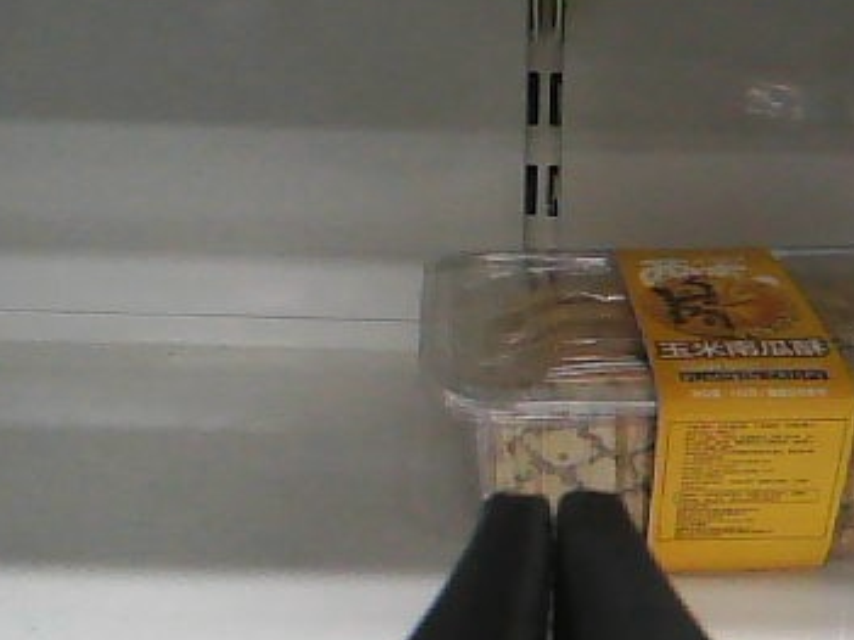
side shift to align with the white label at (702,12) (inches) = not in view
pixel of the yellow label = (716,395)
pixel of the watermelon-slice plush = not visible
